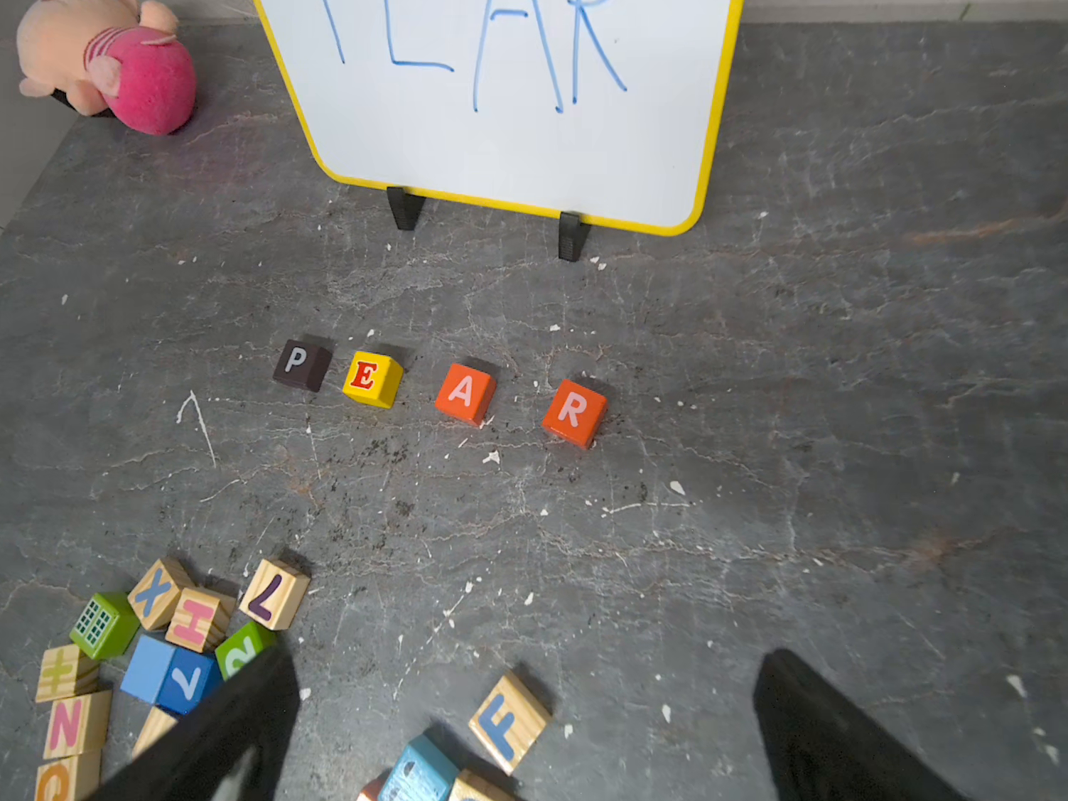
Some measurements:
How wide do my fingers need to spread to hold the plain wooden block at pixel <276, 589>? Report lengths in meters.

Best guess: 0.033 m.

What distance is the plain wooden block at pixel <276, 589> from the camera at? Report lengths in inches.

11.4 in or so.

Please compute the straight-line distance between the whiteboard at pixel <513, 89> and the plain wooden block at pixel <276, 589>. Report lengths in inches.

The distance is about 12.3 in.

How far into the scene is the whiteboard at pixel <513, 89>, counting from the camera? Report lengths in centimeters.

It's roughly 27.9 cm from the lens.

